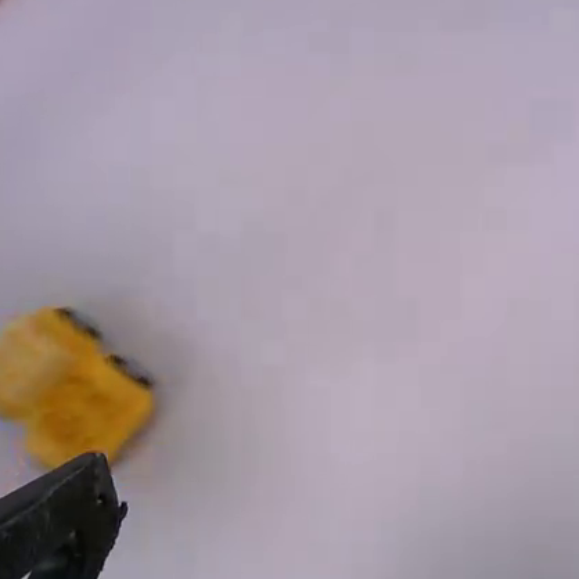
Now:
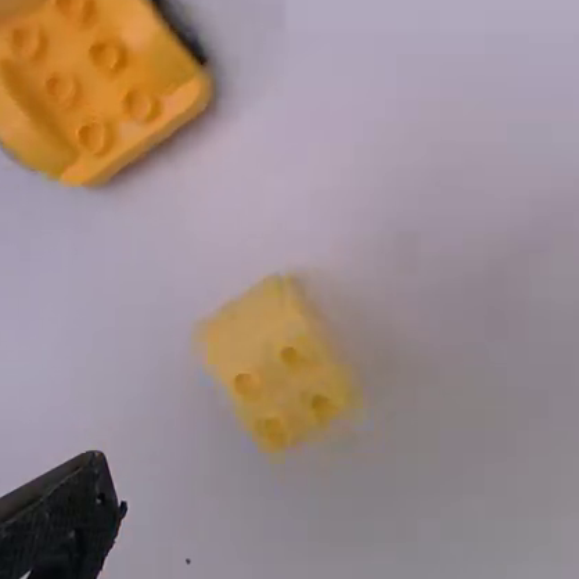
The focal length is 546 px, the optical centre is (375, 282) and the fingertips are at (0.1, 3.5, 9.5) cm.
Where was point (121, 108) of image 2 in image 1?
[103, 427]
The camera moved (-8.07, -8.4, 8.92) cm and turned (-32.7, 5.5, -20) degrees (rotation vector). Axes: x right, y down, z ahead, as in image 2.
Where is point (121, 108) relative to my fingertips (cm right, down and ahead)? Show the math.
In image 1: (103, 427)
Lens distortion: small
With the camera's turn undone = (103, 427) rotated by (32.7, -5.5, 20) degrees = (33, -17)
Disparity in y = -17 - 108 = -125 px
Pixels from centre = -17 - 282 = -299 px
Depth = (focal length * move down - pixels from centre * move ahead) / disparity = (546 * (-8.4) - (-299) * 8.92) / (-125) = (-4586.4 - (-2667.08)) / (-125) = -1919.32 / (-125) = 15.4 cm
Right of the camera = (x - centre x) * depth / focal length = (121 - 375) * 15.4 / 546 = -7.2 cm
Down from the camera = (y - centre y) * depth / focal length = (108 - 282) * 15.4 / 546 = -4.9 cm
From the fingertips = (right, down, depth) - fingertips = (-7.2, -4.9, 15.4) - (0.1, 3.5, 9.5) = (-7.3, -8.4, 5.9) cm
Would the fingertips close on that exact spot? no
